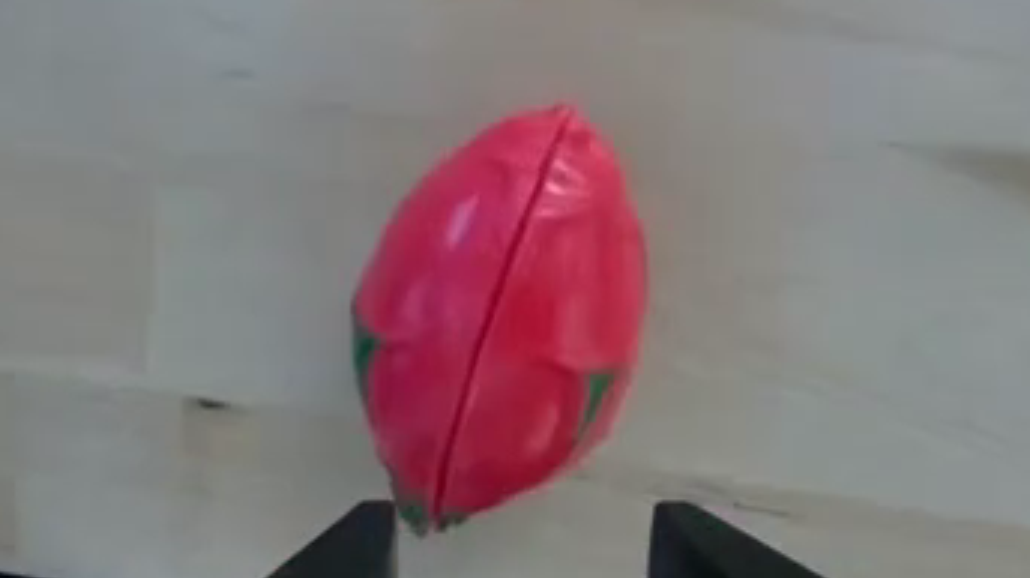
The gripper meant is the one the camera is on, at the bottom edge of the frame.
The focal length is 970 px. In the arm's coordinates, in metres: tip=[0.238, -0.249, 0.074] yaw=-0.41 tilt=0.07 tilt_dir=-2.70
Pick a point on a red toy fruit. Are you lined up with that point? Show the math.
Red toy fruit: pixel (501, 283)
Going straight down, the gripper lands at: (533, 399)
Error right in the image ≈ -0.005 m
Error up in the image ≈ 0.019 m
Image right, in the arm's axes = (cos(yaw), sin(yaw)) = (cos(-0.41), sin(-0.41)) = (0.917, -0.399)
Image up, in the arm's axes = (-sin(yaw), cos(yaw)) = (0.399, 0.917)
Move = error right × image right + error up × image up = -0.005 × (0.917, -0.399) + 0.019 × (0.399, 0.917) = (0.003, 0.019) m
Goal = tip + move = (0.238, -0.249) + (0.003, 0.019) = (0.241, -0.230) m
Length of the move = √(0.003² + 0.019²) = 0.019 m
Lined up (within 0.02 m)? 0.019 < 0.02, so yes
